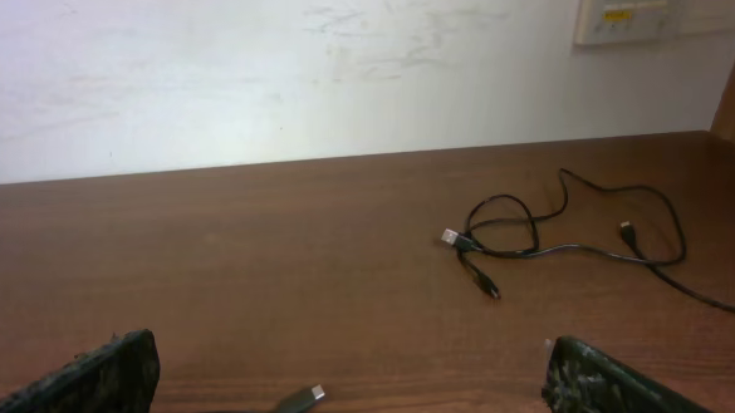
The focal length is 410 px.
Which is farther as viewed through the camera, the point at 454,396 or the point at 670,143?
the point at 670,143

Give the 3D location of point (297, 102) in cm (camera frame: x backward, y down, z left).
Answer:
(-58.2, -14.9, 10.1)

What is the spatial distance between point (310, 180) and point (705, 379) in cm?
44.3

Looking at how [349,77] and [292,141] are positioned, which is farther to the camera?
[292,141]

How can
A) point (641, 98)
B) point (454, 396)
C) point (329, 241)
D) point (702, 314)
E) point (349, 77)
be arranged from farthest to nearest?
point (641, 98)
point (349, 77)
point (329, 241)
point (702, 314)
point (454, 396)

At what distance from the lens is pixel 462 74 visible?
0.577m

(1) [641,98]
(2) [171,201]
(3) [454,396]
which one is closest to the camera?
(3) [454,396]

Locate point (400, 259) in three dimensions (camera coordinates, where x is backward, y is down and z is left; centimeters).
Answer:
(-39.9, 5.1, -3.2)

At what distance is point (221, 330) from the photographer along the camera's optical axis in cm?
32.9

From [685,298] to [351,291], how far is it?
10.77 inches

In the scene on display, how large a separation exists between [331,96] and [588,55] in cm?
36.6

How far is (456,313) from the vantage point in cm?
33.3

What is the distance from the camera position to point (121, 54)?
1.752 feet

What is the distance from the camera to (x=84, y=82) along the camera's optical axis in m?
0.548

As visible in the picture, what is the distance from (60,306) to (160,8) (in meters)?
0.377

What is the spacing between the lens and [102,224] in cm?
48.7

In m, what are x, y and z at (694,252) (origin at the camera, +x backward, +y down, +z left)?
(-0.383, 0.043, -0.303)

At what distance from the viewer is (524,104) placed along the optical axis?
0.604 metres

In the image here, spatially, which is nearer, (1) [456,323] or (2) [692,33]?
(1) [456,323]

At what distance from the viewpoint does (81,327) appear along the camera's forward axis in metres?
0.340

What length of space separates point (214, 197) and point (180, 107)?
152mm

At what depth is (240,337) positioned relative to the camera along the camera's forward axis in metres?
0.323

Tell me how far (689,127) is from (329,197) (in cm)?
57.1
